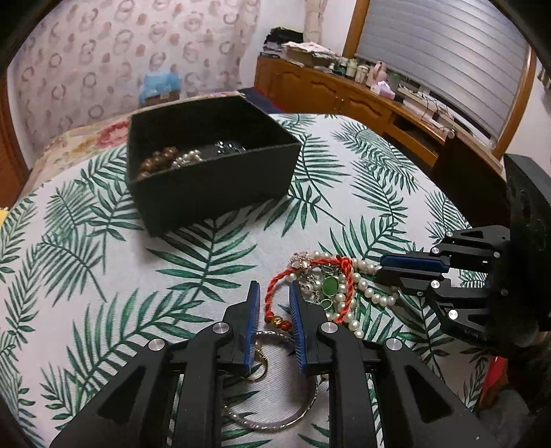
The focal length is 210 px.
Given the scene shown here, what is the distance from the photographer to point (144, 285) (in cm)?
12.2

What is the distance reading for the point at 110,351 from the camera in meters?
0.088

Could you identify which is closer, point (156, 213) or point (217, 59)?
point (156, 213)

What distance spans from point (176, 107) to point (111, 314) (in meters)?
0.201

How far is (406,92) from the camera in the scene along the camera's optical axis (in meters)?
1.084

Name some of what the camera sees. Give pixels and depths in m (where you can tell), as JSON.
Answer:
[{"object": "silver bangle", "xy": [277, 425]}, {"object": "bed", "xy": [86, 138]}, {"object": "black box", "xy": [210, 165], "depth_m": 0.123}, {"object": "wooden sideboard", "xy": [362, 99], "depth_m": 1.068}, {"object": "red cord bracelet", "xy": [276, 293]}]

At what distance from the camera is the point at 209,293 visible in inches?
5.07

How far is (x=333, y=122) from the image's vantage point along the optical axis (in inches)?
13.52

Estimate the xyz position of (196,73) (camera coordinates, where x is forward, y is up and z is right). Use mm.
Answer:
(1424, 1475, -718)

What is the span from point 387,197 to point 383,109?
1154mm

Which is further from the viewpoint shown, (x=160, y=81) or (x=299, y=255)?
(x=160, y=81)

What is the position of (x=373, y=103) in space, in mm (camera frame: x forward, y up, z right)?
(1023, 804, 603)

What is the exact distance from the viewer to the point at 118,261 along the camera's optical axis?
12.6 cm

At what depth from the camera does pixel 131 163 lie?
0.384ft

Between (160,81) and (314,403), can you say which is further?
(160,81)

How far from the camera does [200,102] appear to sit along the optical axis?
187 mm

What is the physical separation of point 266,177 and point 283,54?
1.996 meters

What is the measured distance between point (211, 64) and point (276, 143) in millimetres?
2028
